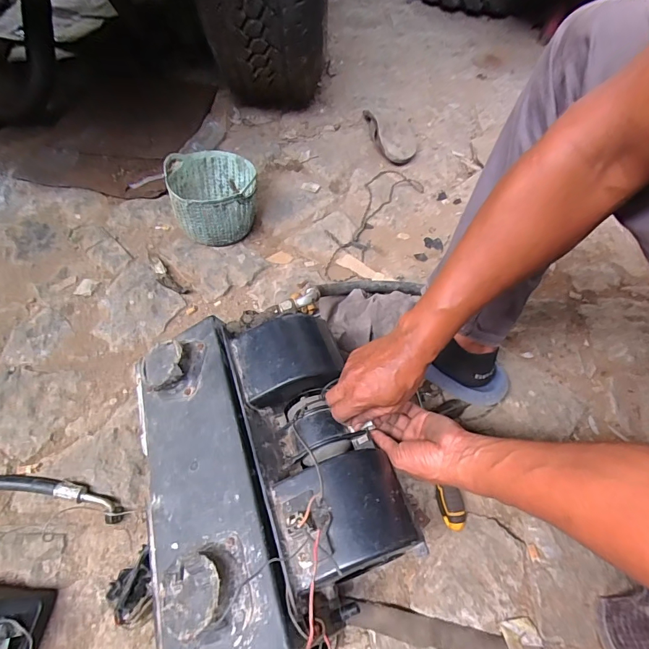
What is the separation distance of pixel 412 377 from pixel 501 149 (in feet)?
0.948

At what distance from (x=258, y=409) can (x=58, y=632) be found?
0.348 metres

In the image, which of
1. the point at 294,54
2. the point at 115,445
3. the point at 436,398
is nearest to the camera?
the point at 115,445

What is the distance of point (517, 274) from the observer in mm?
376

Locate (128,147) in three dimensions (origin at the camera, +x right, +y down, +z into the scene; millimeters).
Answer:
(-476, -430, 972)

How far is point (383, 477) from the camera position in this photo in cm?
44.2

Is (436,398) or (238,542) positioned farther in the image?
(436,398)

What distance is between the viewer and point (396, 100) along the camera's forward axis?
1.251 meters

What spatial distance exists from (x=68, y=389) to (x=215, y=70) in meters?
0.982

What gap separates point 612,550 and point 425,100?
4.374 feet

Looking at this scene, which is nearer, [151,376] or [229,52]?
[151,376]

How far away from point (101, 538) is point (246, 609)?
284 mm

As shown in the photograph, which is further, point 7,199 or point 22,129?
point 22,129

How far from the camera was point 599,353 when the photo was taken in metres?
0.756

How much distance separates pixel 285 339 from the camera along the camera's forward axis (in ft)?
1.730

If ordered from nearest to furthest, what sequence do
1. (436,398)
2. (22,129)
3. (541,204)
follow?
(541,204), (436,398), (22,129)

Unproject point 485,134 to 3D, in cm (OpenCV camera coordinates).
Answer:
(46.9, -55.4, 116.7)

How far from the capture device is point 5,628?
0.436 meters

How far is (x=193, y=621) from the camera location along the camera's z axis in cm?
34.6

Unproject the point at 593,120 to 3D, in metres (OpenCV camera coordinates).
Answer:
(0.202, -0.153, 0.301)

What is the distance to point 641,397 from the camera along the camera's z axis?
706 millimetres

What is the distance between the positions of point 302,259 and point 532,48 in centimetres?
136.0

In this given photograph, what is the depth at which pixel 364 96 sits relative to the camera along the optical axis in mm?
1249
